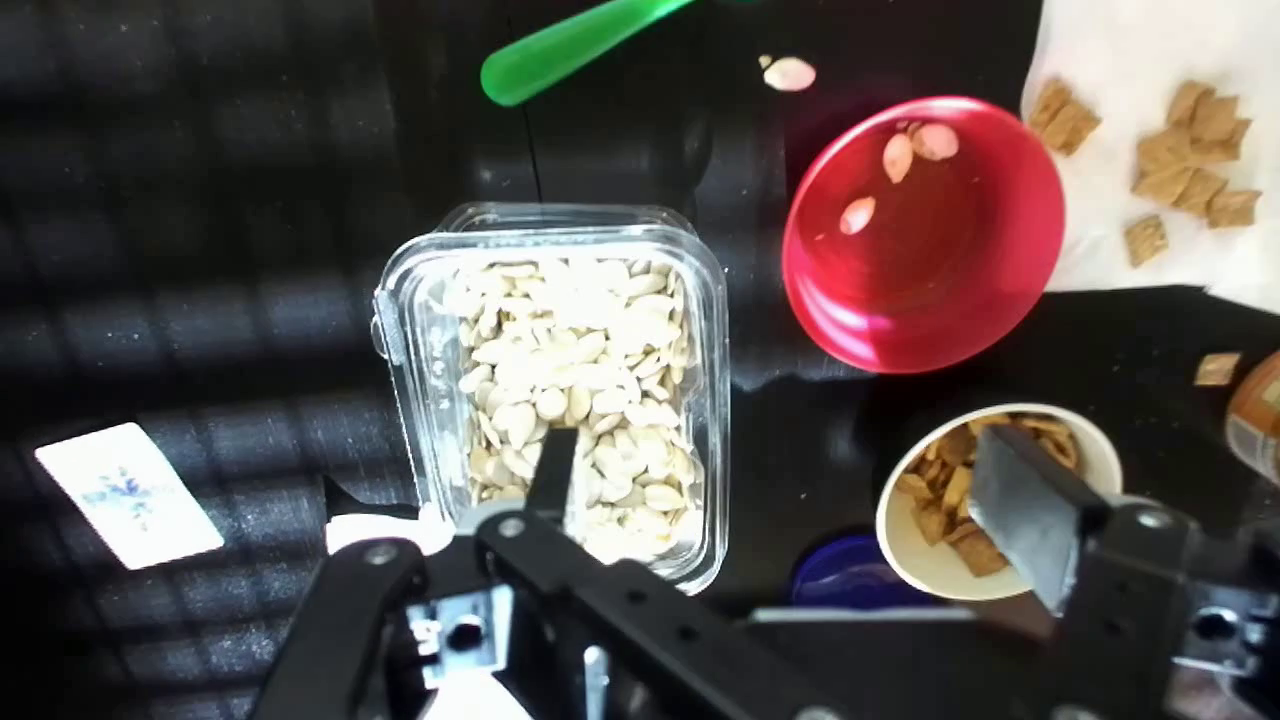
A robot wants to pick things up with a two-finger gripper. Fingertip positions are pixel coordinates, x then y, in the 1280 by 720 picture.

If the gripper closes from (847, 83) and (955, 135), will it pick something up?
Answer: No

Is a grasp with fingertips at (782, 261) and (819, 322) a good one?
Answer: No

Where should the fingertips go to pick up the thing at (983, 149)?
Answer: [[953, 167], [1020, 99]]

